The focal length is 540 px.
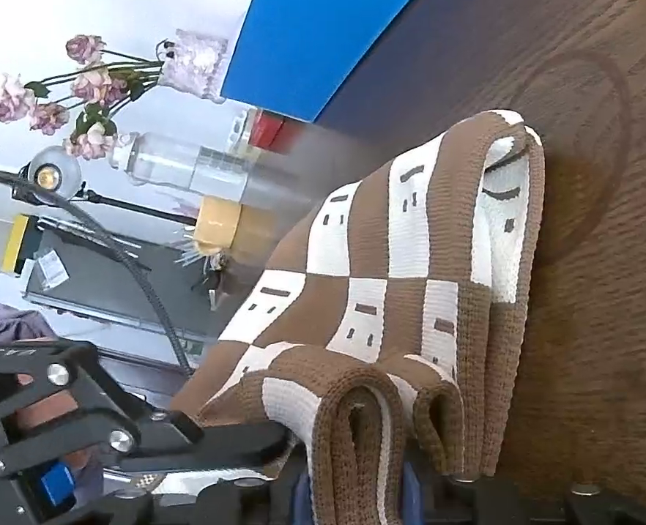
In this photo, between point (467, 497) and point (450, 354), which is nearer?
point (467, 497)

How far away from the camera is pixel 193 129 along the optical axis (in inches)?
47.79

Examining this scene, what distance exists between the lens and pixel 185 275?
316.2cm

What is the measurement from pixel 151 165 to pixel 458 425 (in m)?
1.007

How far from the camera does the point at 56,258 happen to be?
3093 mm

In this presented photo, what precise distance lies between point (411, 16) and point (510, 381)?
0.284 m

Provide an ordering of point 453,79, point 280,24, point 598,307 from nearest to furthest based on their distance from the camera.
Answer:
point 598,307
point 453,79
point 280,24

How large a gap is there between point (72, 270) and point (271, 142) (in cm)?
268.9

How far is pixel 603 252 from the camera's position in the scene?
12.2cm

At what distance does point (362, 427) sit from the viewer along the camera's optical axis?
0.404 ft

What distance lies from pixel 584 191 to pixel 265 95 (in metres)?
0.428

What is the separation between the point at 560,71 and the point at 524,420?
0.112m

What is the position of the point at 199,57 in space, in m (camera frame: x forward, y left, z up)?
(0.972, 0.237, 0.394)

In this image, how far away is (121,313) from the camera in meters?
3.161

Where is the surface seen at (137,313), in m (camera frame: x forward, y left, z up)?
(3.170, 1.131, -0.287)

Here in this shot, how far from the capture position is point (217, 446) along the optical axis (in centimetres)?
14.8

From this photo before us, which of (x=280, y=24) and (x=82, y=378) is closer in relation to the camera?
(x=82, y=378)

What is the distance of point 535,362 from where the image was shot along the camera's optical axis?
137 millimetres

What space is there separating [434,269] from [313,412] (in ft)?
0.215

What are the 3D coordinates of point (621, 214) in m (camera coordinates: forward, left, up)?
(0.119, -0.073, 0.014)

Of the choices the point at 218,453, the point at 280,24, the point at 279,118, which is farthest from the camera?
the point at 279,118

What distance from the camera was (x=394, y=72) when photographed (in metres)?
0.337
